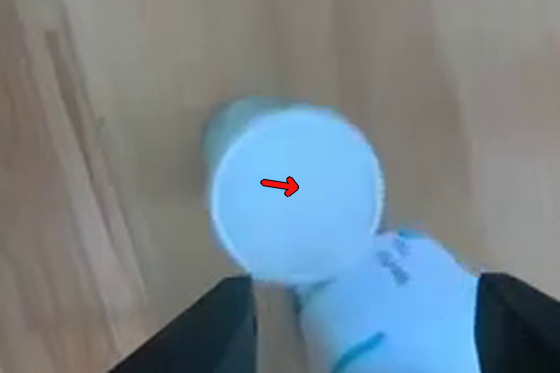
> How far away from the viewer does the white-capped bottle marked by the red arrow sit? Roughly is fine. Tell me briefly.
Estimated at 12 centimeters.
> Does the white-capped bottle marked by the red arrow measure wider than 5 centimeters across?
No.
